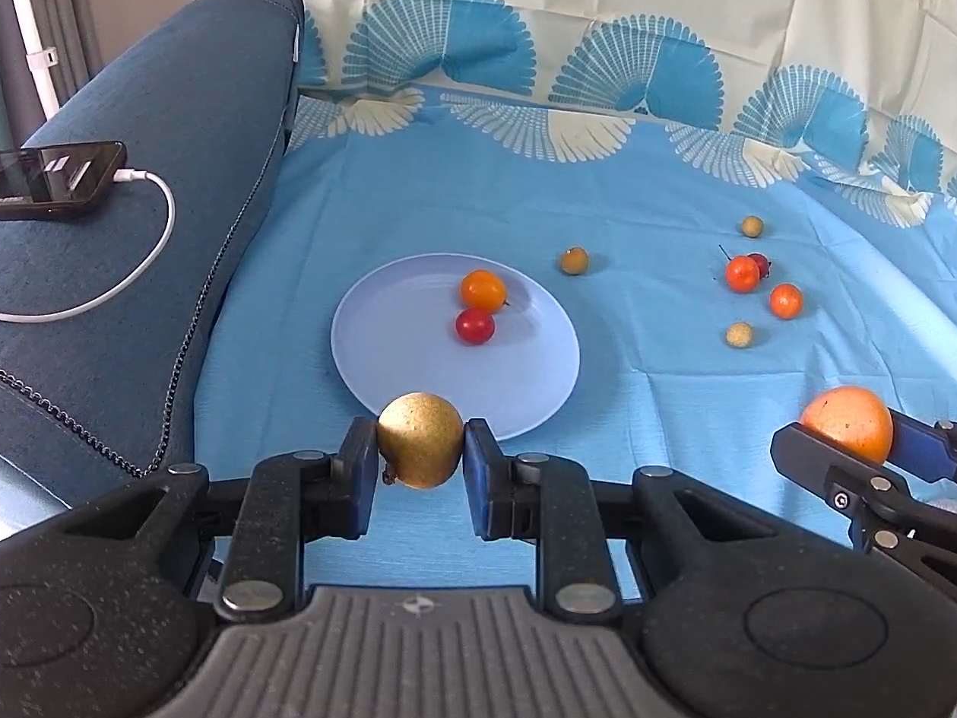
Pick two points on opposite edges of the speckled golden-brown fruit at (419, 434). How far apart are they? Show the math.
Real size ≈ 2.4 cm
Endpoints: (417, 488), (421, 392)
Size in the image = √((421 - 417)² + (488 - 392)²) = 96 px
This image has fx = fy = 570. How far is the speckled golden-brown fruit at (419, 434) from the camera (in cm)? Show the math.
Distance = focal length · real size / size in the image = 570 · 2.4 / 96 = 14.2 cm
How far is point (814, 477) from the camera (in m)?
0.141
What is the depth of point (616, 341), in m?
0.473
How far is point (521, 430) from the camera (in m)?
0.386
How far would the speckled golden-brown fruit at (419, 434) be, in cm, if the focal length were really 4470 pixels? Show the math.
Distance = focal length · real size / size in the image = 4470 · 2.4 / 96 = 111.8 cm
